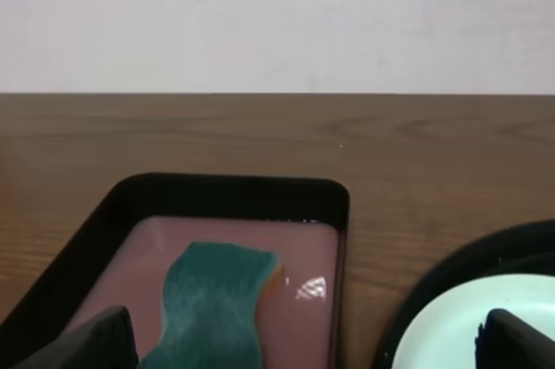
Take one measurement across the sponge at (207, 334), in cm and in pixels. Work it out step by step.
Physical span ≈ 5.8 cm
Edge pixels: (162, 327), (260, 343)
Span in the image = sqrt((260 - 162)^2 + (343 - 327)^2) = 99 px
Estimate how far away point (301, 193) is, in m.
0.368
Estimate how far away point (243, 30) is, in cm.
57.1
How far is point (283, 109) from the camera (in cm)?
57.6
